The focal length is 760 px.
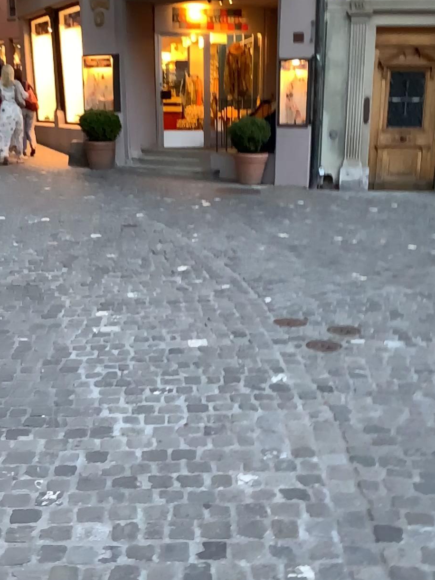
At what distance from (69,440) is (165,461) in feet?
1.37

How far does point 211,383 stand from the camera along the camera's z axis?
354cm

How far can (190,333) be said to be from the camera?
4275 millimetres

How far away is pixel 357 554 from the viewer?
2211 mm

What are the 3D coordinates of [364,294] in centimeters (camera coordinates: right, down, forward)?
(93, 3, 478)

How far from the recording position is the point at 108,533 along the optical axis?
2.29 m

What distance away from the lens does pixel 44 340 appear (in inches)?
162

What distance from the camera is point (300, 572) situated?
2.12 m

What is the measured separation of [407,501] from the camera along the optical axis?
2519 millimetres

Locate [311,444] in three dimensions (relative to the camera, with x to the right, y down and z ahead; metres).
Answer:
(0.36, 0.60, 2.93)

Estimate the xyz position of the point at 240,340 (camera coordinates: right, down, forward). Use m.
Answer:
(0.12, 0.28, 4.16)

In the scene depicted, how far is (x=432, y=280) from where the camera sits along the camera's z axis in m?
4.96

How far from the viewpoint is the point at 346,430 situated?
306 cm
